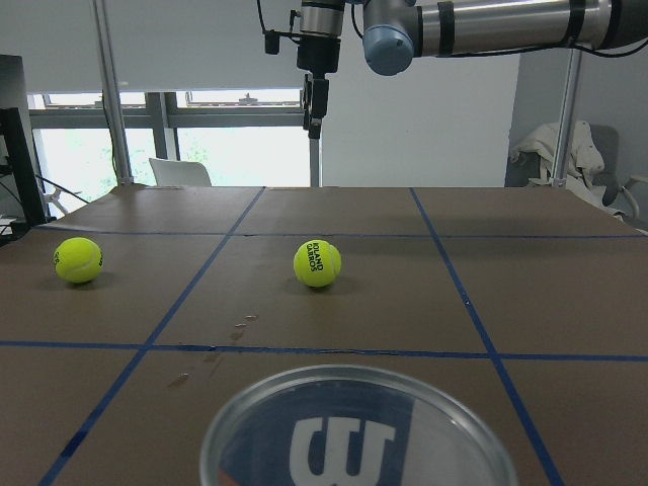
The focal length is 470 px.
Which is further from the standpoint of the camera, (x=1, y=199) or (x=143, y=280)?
(x=1, y=199)

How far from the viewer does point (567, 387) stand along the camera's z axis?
0.475 m

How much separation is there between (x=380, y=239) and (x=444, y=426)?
497 millimetres

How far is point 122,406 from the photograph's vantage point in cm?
45.2

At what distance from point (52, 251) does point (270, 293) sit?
441mm

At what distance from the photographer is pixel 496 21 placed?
691 mm

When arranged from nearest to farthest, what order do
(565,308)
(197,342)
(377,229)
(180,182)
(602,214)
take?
1. (197,342)
2. (565,308)
3. (377,229)
4. (602,214)
5. (180,182)

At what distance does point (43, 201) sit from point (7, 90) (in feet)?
0.910

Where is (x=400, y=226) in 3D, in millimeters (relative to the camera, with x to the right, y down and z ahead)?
(156, -38, 958)

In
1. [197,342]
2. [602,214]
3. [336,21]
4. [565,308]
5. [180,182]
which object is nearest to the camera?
[197,342]

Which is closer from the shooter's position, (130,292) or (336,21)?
(130,292)

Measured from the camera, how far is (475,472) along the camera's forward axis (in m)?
0.375

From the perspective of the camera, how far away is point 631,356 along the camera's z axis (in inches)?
20.65

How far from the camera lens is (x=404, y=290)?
2.247 feet

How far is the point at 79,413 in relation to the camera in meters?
0.442

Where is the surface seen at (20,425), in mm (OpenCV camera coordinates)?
(-277, 165, 427)

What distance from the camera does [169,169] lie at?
6.685 ft

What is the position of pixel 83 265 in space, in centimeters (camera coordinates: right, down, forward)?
(-35.3, 3.1, 69.0)

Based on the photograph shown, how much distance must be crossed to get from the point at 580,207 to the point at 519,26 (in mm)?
551

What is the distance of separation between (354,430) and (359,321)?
7.70 inches

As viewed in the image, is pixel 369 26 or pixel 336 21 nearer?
pixel 369 26

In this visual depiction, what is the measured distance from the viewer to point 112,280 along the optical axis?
0.719m

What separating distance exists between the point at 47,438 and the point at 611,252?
0.865 meters
